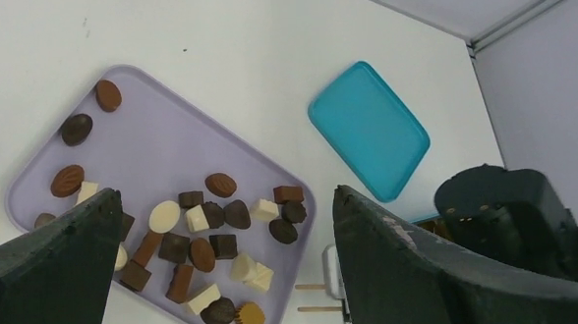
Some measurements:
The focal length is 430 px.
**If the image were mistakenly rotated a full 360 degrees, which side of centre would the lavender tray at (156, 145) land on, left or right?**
left

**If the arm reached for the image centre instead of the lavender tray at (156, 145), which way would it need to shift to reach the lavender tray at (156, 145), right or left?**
left

